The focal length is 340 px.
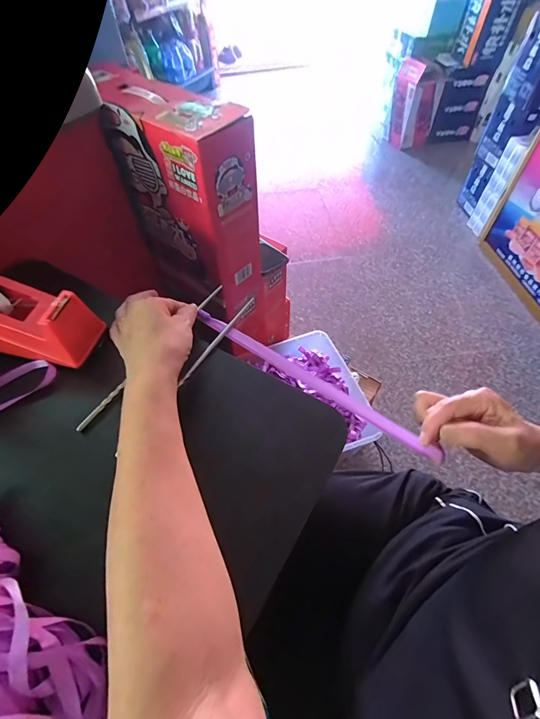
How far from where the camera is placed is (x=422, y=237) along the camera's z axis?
173.7cm

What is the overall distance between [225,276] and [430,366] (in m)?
0.982

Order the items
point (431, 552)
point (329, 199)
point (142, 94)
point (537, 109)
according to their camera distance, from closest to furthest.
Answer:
point (431, 552) < point (142, 94) < point (537, 109) < point (329, 199)

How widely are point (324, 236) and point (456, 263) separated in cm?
64.9

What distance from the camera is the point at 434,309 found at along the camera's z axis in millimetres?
1462

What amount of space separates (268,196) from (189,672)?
2.177 m

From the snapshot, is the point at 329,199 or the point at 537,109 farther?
the point at 329,199

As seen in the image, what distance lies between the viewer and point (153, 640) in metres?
0.176

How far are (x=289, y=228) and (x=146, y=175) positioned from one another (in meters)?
1.412

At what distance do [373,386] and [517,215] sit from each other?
3.922 ft

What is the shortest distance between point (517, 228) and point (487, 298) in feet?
1.047

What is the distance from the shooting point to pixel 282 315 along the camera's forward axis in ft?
3.350

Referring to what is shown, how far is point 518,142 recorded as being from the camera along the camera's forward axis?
150.2cm

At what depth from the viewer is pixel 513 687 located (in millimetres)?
186

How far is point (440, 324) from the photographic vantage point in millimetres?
1411

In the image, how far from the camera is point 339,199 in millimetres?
2019

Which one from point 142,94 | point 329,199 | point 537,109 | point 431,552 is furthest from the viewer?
point 329,199

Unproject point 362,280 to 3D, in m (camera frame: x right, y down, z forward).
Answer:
(0.427, -0.367, 1.575)

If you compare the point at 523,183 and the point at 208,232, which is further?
the point at 523,183

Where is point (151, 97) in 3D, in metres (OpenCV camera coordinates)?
(-0.174, -0.385, 0.500)

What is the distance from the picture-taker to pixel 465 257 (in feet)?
5.452

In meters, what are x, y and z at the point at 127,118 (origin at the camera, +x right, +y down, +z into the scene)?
(-0.203, -0.344, 0.485)

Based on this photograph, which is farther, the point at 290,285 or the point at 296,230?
the point at 296,230
